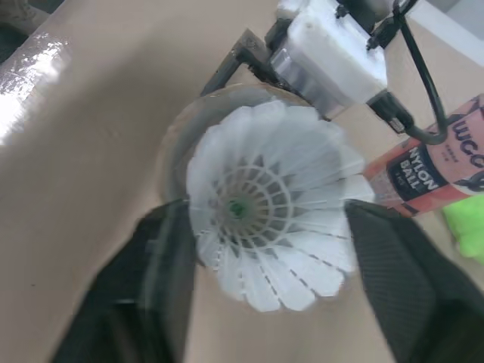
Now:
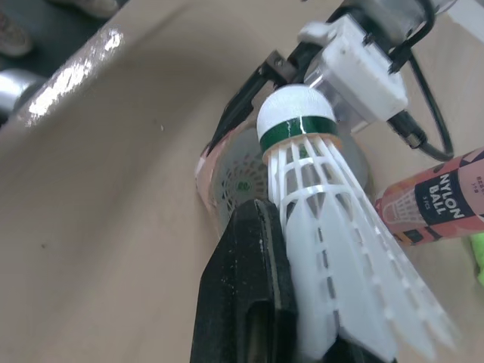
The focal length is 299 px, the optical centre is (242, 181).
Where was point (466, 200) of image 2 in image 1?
[437, 169]
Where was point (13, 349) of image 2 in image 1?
out of view
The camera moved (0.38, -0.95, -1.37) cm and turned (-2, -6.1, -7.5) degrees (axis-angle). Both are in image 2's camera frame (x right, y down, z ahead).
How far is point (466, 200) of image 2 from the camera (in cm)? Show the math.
Same point in image 1: (437, 169)
Lens distortion: small
Without the rotation = (437, 169) rotated by (2, 6.1, 7.5) degrees = (487, 187)
Shift in x = 487 - 466 = 21 px
Pixels from centre = 487 - 242 = 245 px
Depth = (focal length × move right - pixels from centre × move ahead) / shift = (299 × 0.38 - 245 × (-1.37)) / 21 = (113.62 - (-335.65)) / 21 = 449.27 / 21 = 21.4 cm
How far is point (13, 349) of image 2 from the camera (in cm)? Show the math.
Same point in image 1: out of view, so can't triangulate
Estimated depth ≈ 17.3 cm
